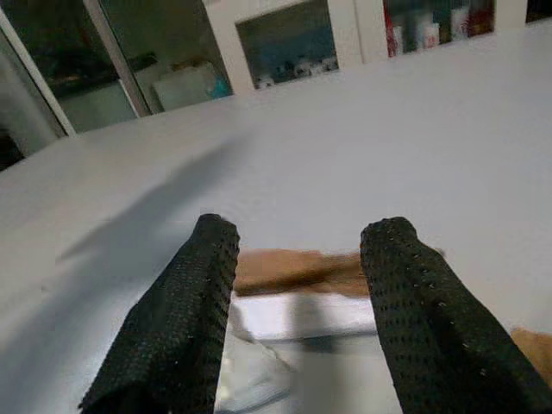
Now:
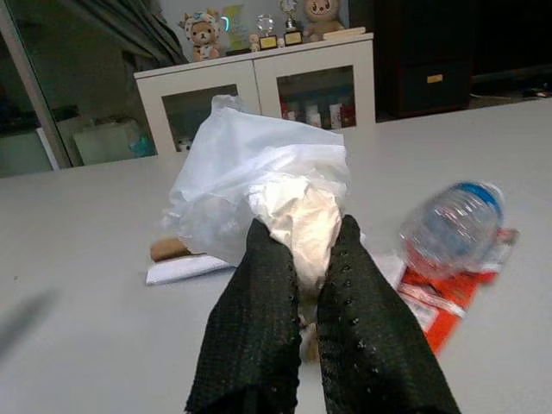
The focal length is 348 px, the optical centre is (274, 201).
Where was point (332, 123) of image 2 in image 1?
[453, 36]
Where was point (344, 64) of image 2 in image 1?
out of view
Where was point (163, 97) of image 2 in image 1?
[237, 25]
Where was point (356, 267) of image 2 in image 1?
on the gripper
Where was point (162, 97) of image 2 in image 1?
[236, 24]
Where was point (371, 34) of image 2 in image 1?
out of view
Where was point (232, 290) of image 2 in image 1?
on the gripper
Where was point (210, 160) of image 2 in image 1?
out of view
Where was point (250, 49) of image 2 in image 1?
out of view
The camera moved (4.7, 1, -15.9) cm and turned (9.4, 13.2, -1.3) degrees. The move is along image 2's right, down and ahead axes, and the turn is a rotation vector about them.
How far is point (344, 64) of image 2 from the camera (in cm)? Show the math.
Same point in image 1: out of view, so can't triangulate
Estimated depth ≈ 101.3 cm
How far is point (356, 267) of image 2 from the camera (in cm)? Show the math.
Same point in image 1: it moves with the camera, so can't triangulate
Estimated depth ≈ 7.0 cm
